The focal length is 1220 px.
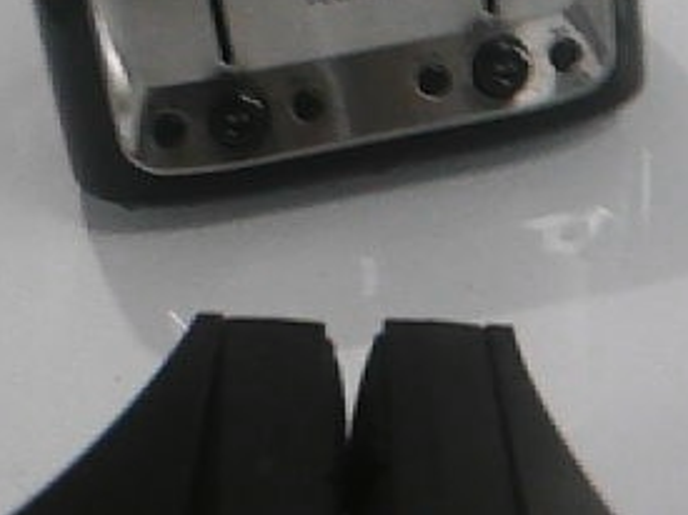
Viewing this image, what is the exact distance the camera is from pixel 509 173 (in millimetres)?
545

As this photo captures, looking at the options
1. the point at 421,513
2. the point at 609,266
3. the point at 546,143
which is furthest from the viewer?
the point at 546,143

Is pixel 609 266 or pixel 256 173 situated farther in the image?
pixel 256 173

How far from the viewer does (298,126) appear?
0.519 metres

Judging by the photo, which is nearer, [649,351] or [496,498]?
[496,498]

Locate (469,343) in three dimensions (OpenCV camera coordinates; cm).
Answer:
(1.1, 0.8, 11.4)

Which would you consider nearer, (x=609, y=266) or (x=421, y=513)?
(x=421, y=513)

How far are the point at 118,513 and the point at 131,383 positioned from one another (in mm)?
383

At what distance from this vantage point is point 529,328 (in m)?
0.458

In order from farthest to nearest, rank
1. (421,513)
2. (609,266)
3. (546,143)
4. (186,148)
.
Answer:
1. (546,143)
2. (186,148)
3. (609,266)
4. (421,513)

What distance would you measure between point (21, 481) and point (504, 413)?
1.159ft

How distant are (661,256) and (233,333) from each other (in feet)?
1.284

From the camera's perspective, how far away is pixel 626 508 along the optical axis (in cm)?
38.6

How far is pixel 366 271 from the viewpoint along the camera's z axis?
1.637 feet

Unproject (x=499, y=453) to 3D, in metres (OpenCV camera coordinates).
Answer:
(0.012, 0.015, 0.097)

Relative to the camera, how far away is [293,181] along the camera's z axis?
1.764ft

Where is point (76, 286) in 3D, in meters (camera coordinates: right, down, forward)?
(-0.111, 0.012, 0.517)

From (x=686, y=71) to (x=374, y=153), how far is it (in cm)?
17.7

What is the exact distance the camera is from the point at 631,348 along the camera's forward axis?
44.2 centimetres

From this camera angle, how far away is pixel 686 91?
1.917 feet

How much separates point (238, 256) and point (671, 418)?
0.636ft

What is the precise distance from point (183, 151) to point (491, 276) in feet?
0.458

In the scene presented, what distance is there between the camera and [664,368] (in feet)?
1.417
